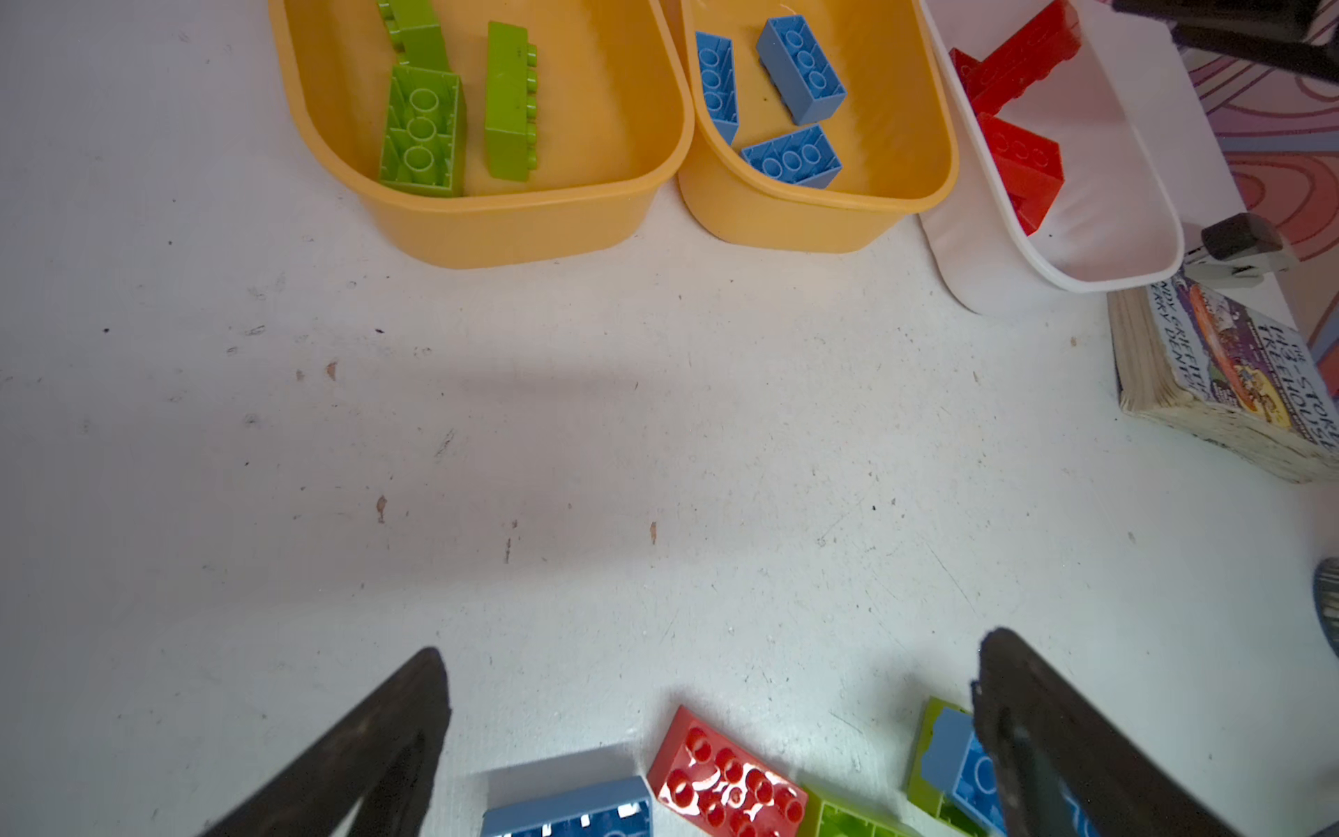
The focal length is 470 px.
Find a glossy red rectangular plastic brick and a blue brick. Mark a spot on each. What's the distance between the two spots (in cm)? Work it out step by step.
Glossy red rectangular plastic brick: pixel (713, 782), depth ≈ 19.8 cm
Blue brick: pixel (792, 56), depth ≈ 31.8 cm
Offset across the image ≈ 37.6 cm
Depth offset = 31.8 - 19.8 = 12.0 cm
Straight-line distance = √(offset across the image² + depth offset²) = √(37.6² + 12.0²) = 39.5 cm
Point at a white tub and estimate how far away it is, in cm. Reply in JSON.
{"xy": [1109, 242], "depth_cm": 35.1}
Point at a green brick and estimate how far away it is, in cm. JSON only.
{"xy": [425, 114], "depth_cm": 22.7}
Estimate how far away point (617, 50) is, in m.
0.269
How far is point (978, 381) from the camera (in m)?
0.321
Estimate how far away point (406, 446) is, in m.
0.214
